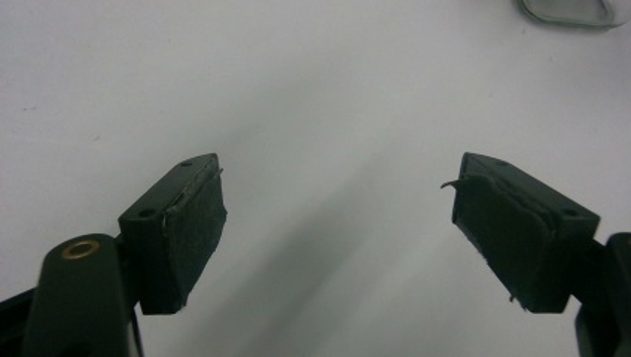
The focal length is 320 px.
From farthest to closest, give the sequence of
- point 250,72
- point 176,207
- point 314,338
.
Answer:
point 250,72, point 314,338, point 176,207

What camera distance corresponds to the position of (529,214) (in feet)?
0.238

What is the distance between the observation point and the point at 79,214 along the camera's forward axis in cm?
13.2

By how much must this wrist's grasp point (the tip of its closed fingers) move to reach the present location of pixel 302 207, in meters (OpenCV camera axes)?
(-0.016, 0.011, 0.034)

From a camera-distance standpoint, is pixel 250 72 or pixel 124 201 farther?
pixel 250 72

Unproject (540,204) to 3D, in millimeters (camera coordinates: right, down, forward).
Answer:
(50, 6, 72)

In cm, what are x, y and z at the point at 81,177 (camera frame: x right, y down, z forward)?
(-10.0, 0.0, 13.7)

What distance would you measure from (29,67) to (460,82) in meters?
0.216

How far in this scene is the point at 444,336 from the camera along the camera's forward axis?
0.442 ft

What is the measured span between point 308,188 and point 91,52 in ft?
0.408

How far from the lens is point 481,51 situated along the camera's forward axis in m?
0.187

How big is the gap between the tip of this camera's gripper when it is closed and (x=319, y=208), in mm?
38

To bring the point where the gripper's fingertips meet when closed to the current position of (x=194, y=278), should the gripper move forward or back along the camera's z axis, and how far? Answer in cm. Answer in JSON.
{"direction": "back", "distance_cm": 3.2}

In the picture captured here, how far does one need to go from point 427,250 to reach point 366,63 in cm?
10.2

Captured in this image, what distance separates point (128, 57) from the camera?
0.516ft

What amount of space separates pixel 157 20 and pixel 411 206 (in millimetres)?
159

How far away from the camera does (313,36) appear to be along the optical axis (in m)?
0.175

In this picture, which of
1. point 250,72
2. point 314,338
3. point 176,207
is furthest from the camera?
point 250,72

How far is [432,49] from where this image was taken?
18.3 cm

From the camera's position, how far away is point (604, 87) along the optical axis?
7.52 inches

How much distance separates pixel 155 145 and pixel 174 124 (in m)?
0.013

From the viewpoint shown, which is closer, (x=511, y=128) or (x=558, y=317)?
(x=558, y=317)

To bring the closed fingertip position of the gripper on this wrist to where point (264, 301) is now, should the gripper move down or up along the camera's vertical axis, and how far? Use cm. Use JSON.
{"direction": "down", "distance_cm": 4.8}

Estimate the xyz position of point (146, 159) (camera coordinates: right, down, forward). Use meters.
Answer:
(-0.075, -0.008, 0.143)

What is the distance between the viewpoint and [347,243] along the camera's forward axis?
5.63 inches

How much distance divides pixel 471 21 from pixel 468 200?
0.148 meters
